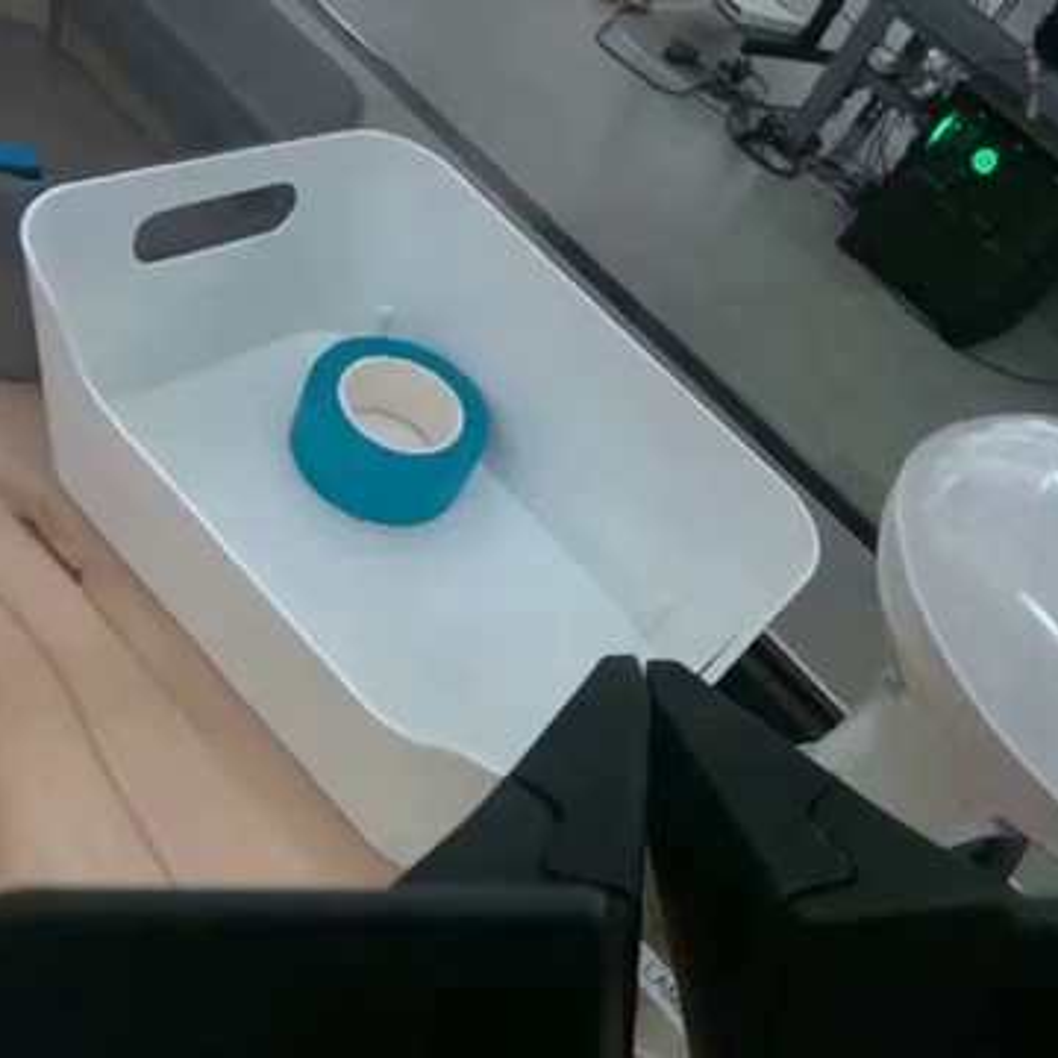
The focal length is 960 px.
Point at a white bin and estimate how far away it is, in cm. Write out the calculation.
Position in the image: (407, 642)
Edge pixels: (175, 614), (563, 277)
Span in pixels = √((563 - 175)² + (614 - 277)²) = 514 px
Real span ≈ 15.1 cm
Distance from the camera = focal length · real span / span in pixels = 960 · 15.1 / 514 = 28.2 cm
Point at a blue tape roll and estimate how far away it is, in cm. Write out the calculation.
Position in the image: (392, 409)
Edge pixels: (301, 402), (477, 461)
Span in pixels = √((477 - 301)² + (461 - 402)²) = 186 px
Real span ≈ 5.9 cm
Distance from the camera = focal length · real span / span in pixels = 960 · 5.9 / 186 = 30.5 cm
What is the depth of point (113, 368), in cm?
28.8
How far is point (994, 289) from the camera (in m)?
2.40
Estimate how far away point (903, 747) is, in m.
0.18
